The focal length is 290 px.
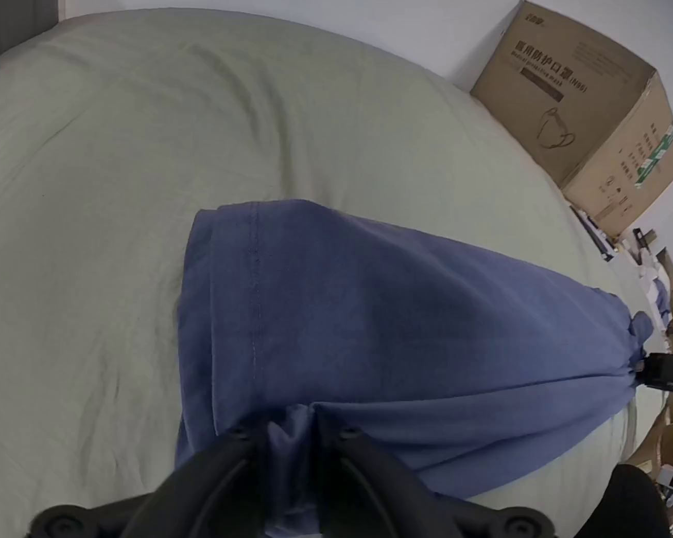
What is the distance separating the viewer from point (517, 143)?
28.06 inches

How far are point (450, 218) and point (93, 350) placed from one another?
27.7cm

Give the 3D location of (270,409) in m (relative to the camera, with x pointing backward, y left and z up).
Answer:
(-0.103, 0.025, -0.055)

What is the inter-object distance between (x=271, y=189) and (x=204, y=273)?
8.3 centimetres

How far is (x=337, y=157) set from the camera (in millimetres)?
240

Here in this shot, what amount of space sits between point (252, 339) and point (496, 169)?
1.520ft

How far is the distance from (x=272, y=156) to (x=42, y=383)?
0.206 m

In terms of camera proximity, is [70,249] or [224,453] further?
[70,249]

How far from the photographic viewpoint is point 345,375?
123 millimetres

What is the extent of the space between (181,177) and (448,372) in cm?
19.5

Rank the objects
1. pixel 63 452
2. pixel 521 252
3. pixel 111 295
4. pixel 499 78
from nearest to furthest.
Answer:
pixel 63 452
pixel 111 295
pixel 521 252
pixel 499 78

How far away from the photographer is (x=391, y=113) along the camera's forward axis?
36.5 cm

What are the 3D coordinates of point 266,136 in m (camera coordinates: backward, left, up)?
(-0.223, 0.054, 0.111)

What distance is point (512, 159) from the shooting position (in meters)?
0.527

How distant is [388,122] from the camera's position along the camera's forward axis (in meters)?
0.339

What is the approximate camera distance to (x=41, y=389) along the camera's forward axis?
7.2 centimetres

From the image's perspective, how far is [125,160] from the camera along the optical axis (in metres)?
0.157

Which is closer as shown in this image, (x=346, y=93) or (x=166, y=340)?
(x=166, y=340)

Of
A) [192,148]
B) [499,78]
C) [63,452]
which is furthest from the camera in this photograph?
[499,78]

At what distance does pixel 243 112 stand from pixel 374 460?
0.275 m

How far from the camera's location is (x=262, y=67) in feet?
1.077

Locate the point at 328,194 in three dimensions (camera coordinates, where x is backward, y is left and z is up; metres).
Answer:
(-0.206, 0.005, 0.054)

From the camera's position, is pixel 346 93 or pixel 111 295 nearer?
pixel 111 295
